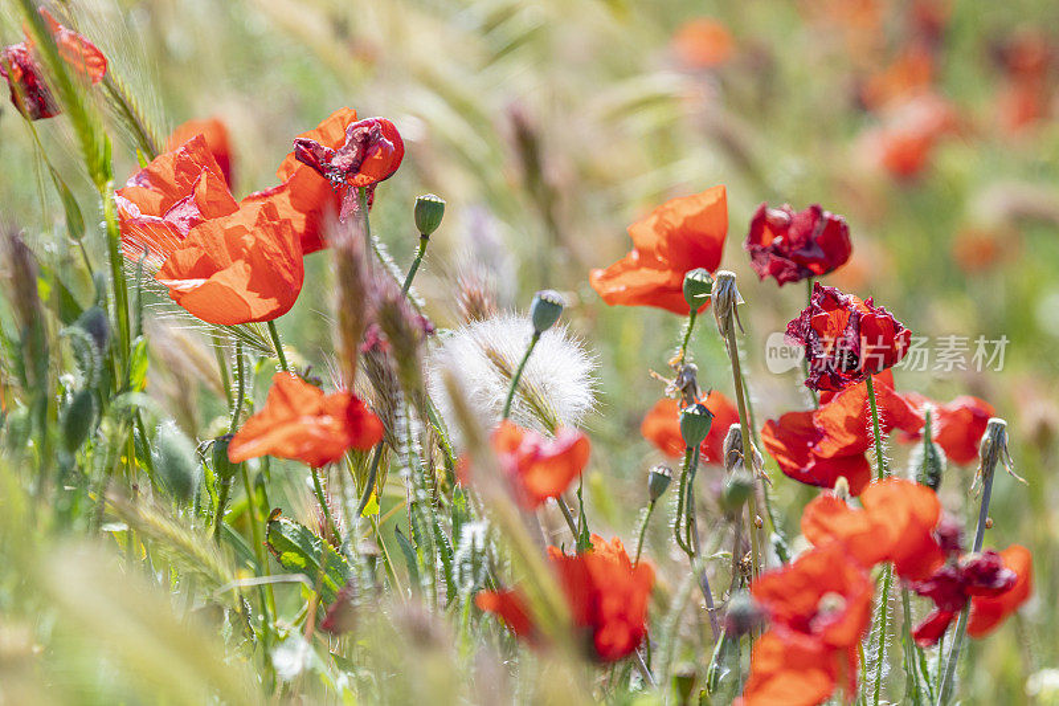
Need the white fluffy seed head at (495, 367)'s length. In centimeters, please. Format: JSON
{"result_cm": 5}

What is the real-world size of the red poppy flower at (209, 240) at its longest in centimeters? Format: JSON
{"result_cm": 6}

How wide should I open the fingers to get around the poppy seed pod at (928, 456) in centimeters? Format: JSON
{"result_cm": 1}

